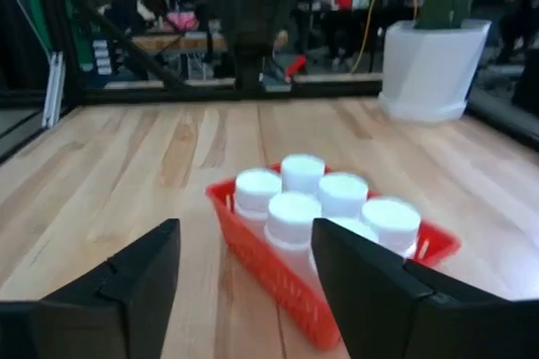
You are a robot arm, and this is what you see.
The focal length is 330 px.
**The gripper needs to line up with the red basket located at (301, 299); what side-to-side move does that take? (Unit: inches)**
1.5 right

**In the direction the gripper is pointing, how far off is the red basket? (Unit: inches)**
2.6

